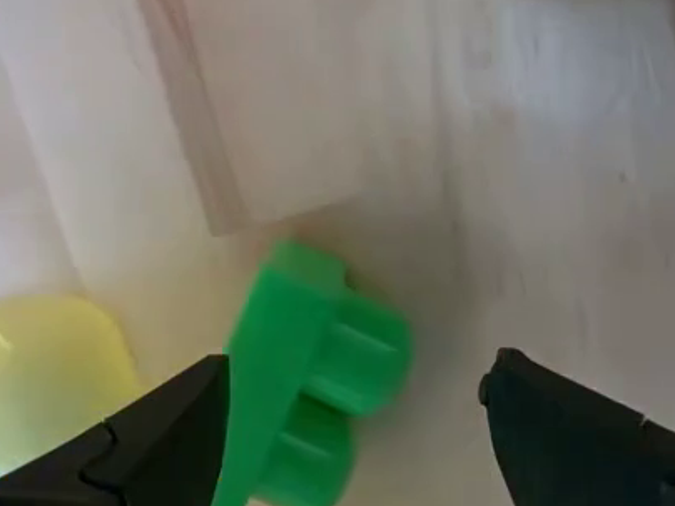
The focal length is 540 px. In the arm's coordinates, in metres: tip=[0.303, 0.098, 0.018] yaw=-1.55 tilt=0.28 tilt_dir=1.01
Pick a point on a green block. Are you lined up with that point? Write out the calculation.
Green block: pixel (319, 346)
Spot straight below the gripper: (365, 355)
Gap right in the image ≈ -0.010 m
Gap up in the image ≈ 0.002 m
Image right, in the arm's axes = (cos(yaw), sin(yaw)) = (cos(-1.55), sin(-1.55)) = (0.021, -1.000)
Image up, in the arm's axes = (-sin(yaw), cos(yaw)) = (1.000, 0.021)
Move = gap right × image right + gap up × image up = -0.010 × (0.021, -1.000) + 0.002 × (1.000, 0.021) = (0.002, 0.010) m
New position = tip + move = (0.303, 0.098) + (0.002, 0.010) = (0.305, 0.108) m
Length of the move = √(0.002² + 0.010²) = 0.010 m
Lined up (within 0.02 m)? 0.010 < 0.02, so yes
